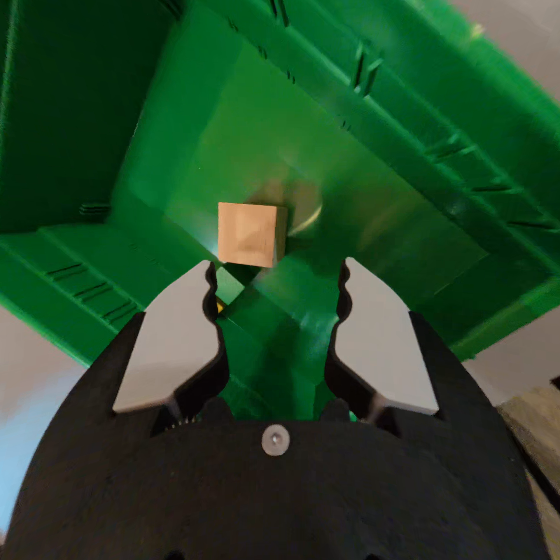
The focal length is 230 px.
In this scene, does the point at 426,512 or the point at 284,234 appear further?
the point at 284,234

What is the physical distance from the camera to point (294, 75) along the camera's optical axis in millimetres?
144

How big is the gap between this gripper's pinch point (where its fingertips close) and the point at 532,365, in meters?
0.218

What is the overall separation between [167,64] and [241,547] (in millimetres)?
245

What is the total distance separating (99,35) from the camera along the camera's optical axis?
13.1 centimetres

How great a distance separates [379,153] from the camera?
151 millimetres

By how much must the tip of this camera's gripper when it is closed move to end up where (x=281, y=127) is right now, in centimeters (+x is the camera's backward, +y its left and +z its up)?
(-2.1, -0.2, 9.7)

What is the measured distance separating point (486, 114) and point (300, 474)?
10.8 centimetres

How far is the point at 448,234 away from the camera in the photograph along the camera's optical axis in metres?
0.164

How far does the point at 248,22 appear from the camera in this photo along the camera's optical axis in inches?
5.06

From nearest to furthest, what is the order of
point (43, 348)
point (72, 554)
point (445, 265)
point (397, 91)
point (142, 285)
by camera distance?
point (72, 554) < point (397, 91) < point (445, 265) < point (142, 285) < point (43, 348)

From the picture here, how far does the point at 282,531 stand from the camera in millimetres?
39

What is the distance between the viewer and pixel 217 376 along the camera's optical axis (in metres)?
0.072

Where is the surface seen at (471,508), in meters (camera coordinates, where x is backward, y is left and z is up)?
(-0.041, -0.033, -0.040)

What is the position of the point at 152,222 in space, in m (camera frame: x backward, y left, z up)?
(-0.212, 0.115, 0.052)

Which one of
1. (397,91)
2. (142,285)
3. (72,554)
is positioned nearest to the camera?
(72,554)

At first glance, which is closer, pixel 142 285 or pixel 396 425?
pixel 396 425

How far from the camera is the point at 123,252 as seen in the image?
20.9cm

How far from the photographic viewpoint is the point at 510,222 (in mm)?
110

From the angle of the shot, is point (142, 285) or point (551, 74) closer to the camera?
point (551, 74)

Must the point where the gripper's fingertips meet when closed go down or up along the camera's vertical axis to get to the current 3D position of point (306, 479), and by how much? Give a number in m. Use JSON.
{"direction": "down", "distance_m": 0.047}

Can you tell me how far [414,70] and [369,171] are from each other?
8.7 cm

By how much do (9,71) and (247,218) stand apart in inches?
5.19

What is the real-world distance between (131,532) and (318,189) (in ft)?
0.593

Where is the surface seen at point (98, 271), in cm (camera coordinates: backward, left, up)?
(-18.2, 14.1, 0.7)

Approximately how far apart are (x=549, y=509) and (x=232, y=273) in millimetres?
1969

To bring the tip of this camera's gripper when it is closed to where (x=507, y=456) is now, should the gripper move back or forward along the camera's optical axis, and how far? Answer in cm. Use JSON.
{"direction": "back", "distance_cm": 9.4}
